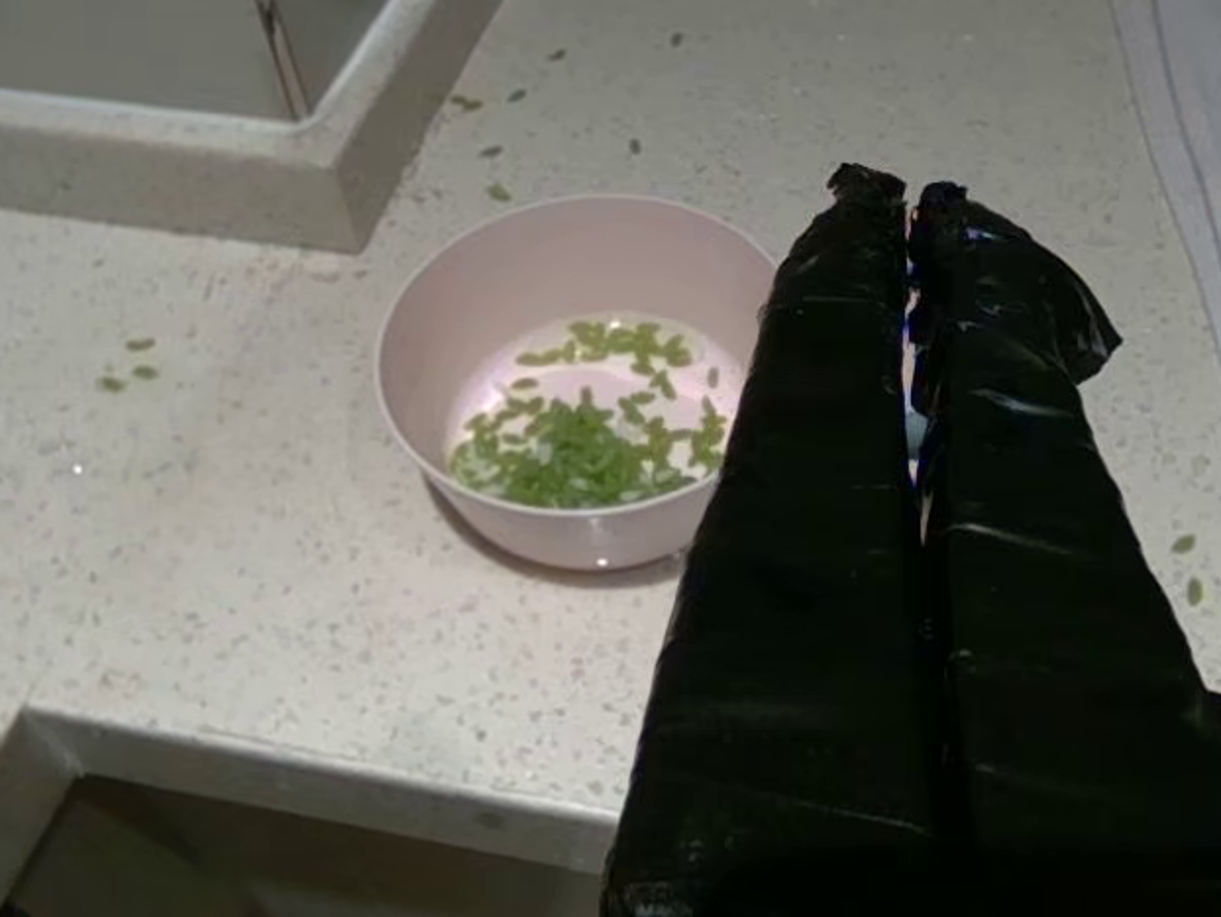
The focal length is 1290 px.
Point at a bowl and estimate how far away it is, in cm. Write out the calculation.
Location: (591, 256)
Opposite edges: (387, 320), (695, 408)
Span in the image = √((695 - 387)² + (408 - 320)²) = 320 px
Physical span ≈ 9.4 cm
Distance from the camera = focal length · physical span / span in the image = 1290 · 9.4 / 320 = 37.9 cm
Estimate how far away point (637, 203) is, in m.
0.398
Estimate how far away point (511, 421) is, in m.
0.393
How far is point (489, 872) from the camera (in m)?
0.368
